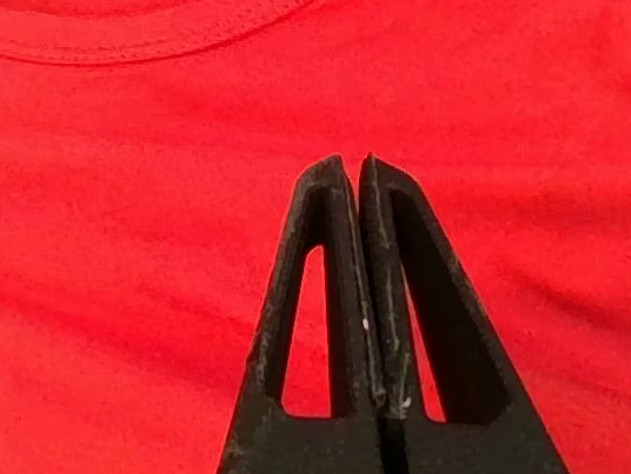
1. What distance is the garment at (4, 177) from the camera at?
18.8 cm
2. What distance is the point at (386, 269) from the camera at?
10.2 cm
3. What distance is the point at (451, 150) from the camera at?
18.2 cm
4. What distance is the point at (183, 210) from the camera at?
18.7 cm
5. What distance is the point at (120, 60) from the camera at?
19.0 cm
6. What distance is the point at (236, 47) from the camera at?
18.9 cm
